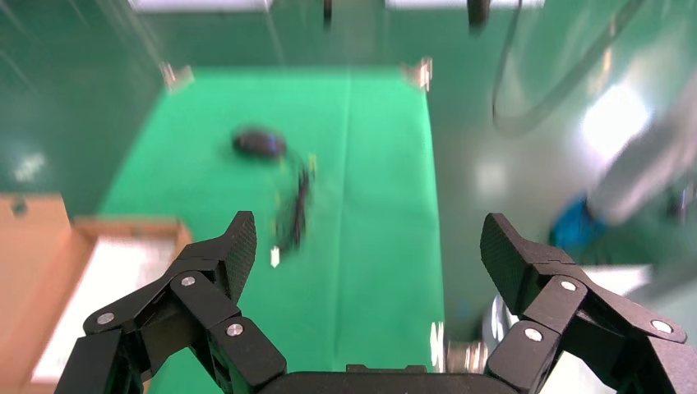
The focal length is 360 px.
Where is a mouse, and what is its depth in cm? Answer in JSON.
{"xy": [260, 143], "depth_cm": 65.1}
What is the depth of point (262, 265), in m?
0.535
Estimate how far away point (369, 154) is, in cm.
65.4
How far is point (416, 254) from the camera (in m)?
0.540
